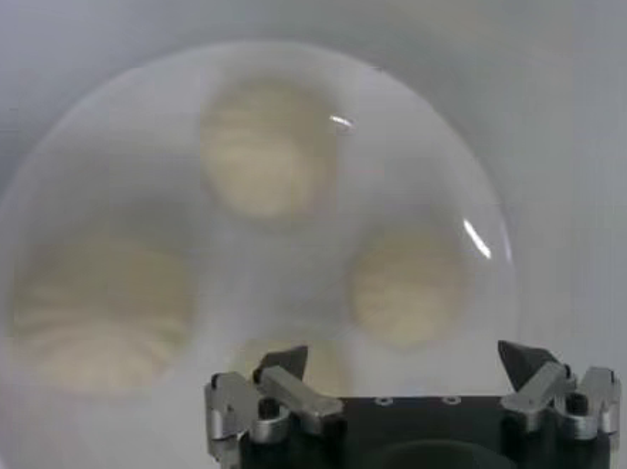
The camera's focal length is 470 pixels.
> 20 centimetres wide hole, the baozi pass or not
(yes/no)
yes
